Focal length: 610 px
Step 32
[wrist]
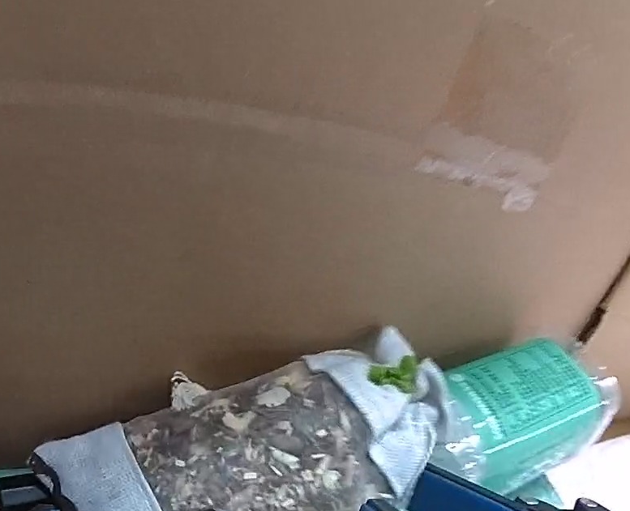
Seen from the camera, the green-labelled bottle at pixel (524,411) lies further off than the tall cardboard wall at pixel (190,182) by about 3.0 inches.
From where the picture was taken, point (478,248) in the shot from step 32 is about 8.5 inches away.
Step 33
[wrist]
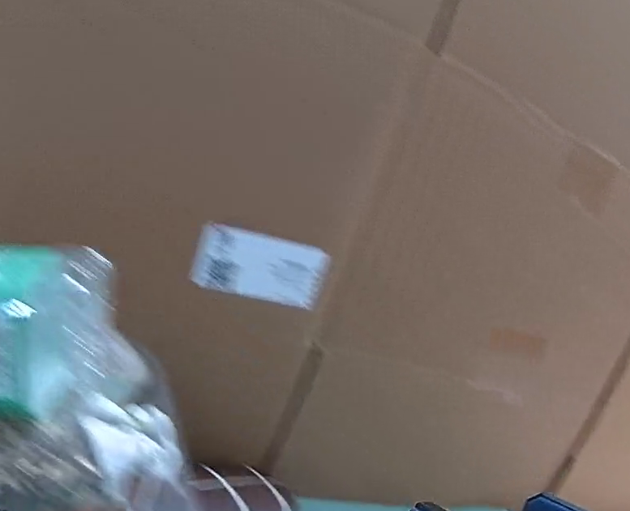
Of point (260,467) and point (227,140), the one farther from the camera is point (260,467).
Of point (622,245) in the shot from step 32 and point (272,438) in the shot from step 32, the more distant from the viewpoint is point (622,245) in the shot from step 32.
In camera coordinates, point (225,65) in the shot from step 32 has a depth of 5.3 inches.
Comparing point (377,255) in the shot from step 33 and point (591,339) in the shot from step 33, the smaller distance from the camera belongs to point (377,255) in the shot from step 33.
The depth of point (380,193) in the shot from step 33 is 16.1 inches.
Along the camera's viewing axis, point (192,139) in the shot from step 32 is 5.6 inches out.
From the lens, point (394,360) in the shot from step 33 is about 18.1 inches away.
